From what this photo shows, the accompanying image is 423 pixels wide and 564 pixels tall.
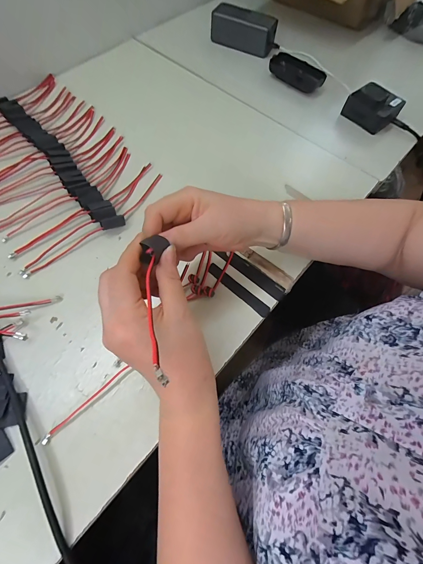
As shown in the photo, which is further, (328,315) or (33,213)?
(328,315)

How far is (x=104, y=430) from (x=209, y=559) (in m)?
0.144

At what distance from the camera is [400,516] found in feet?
0.488

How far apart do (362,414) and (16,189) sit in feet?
1.664

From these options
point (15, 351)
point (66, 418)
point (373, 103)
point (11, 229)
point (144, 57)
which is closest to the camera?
point (66, 418)

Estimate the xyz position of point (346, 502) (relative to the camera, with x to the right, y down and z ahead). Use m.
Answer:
(0.082, 0.135, 0.165)

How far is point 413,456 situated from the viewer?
0.165m

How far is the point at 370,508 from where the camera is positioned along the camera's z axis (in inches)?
6.17

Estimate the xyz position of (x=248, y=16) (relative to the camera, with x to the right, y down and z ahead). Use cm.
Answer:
(7.2, -51.8, 52.9)

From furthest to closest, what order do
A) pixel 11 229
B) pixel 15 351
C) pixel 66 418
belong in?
pixel 11 229 → pixel 15 351 → pixel 66 418

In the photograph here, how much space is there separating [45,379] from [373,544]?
1.026 feet

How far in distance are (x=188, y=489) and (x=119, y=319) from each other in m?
0.147

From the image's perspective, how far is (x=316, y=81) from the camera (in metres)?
0.513

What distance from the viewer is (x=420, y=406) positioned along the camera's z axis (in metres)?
0.184

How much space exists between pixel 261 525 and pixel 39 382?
258 millimetres

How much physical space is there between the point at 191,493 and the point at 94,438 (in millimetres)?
121

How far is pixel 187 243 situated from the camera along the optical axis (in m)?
0.252

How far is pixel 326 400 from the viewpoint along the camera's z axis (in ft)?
0.764

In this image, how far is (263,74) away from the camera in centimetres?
54.9

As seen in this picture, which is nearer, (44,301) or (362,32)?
(44,301)

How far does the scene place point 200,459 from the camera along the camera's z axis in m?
0.219

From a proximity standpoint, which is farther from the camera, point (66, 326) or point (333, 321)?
point (333, 321)

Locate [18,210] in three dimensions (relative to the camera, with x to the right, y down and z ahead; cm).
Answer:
(-28.0, -10.4, 39.1)
